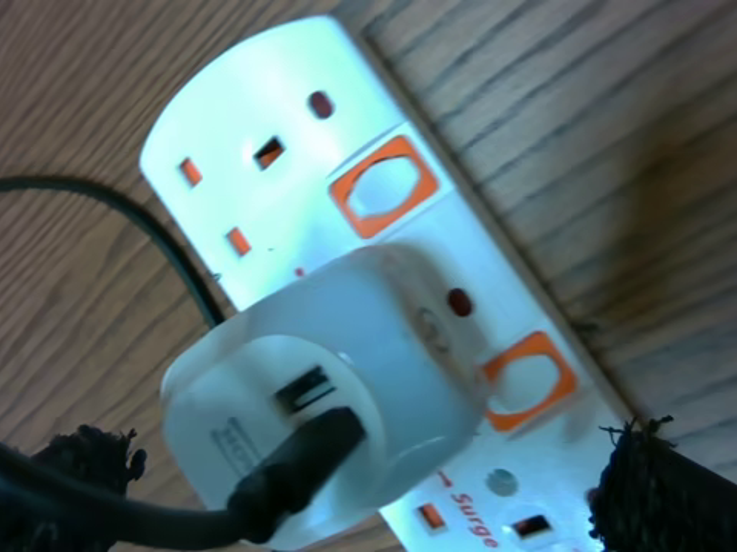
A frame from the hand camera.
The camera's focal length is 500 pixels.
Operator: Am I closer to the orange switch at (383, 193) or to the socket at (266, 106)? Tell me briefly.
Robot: Should be the orange switch.
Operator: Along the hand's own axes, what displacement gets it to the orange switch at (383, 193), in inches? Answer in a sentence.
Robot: Move 0.1 in to the right, 1.6 in up and 1.5 in forward.
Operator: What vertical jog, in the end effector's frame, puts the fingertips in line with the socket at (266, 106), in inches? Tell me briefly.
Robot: Go 2.3 in up.
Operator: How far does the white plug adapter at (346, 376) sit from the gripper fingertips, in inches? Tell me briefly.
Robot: That's about 0.8 in.
